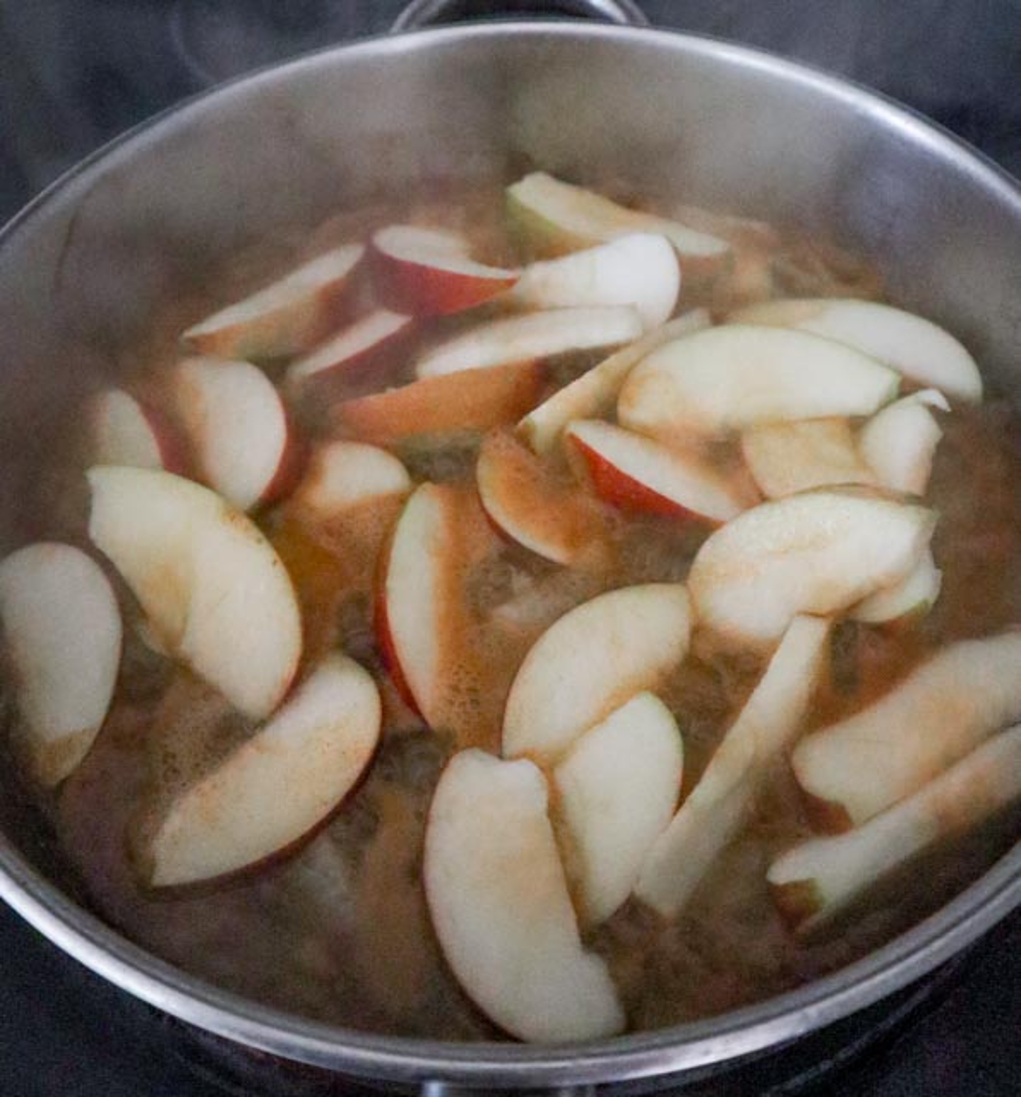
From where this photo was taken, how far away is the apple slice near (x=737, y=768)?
363 mm.
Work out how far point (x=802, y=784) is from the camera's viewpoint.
367 mm.
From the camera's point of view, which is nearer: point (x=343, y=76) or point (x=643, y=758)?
Point (x=643, y=758).
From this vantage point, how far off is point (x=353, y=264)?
476 mm.
